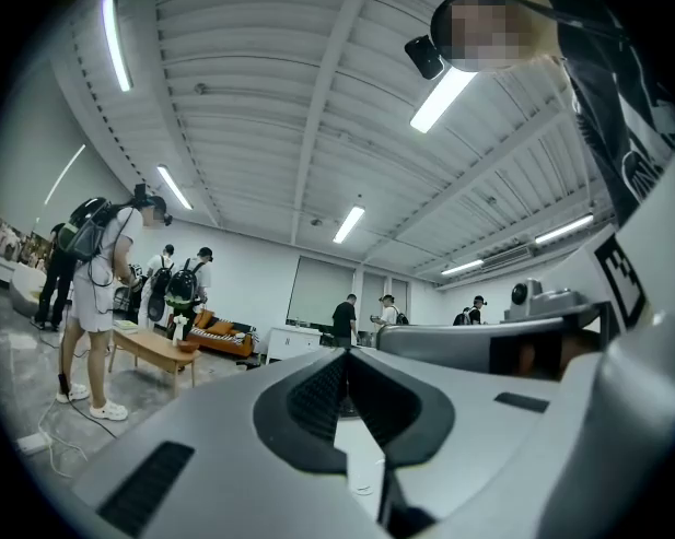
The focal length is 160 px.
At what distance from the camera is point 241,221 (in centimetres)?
352.5

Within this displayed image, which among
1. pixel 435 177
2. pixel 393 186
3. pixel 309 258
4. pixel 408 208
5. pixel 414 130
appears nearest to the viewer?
pixel 414 130

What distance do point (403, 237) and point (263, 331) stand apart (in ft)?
12.051

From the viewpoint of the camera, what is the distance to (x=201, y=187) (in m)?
2.371

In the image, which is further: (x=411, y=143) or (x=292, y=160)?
(x=292, y=160)

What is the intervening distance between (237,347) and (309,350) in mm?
1347

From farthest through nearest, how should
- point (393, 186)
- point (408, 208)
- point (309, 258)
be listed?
point (309, 258) > point (408, 208) > point (393, 186)

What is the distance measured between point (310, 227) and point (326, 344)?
109.25 inches

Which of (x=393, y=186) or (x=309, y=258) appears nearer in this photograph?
(x=393, y=186)

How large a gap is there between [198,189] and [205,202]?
376 millimetres

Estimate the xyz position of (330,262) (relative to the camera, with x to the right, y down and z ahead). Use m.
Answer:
(-0.176, -0.176, 4.411)

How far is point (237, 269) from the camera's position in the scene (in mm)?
3510

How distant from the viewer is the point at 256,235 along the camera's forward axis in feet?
12.223

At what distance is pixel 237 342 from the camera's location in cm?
260.9

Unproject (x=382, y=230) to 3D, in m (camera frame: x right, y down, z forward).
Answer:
(0.898, -0.794, 3.203)

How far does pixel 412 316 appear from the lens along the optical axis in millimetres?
4362

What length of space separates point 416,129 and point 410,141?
0.155 metres

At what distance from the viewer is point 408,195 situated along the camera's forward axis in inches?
87.86

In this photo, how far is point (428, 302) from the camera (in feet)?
15.097

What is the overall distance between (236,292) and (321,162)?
3148mm

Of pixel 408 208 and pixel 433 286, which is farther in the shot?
pixel 433 286

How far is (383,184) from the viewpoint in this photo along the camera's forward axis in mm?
2131

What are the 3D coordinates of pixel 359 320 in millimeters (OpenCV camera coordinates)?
(568, 1345, 4176)
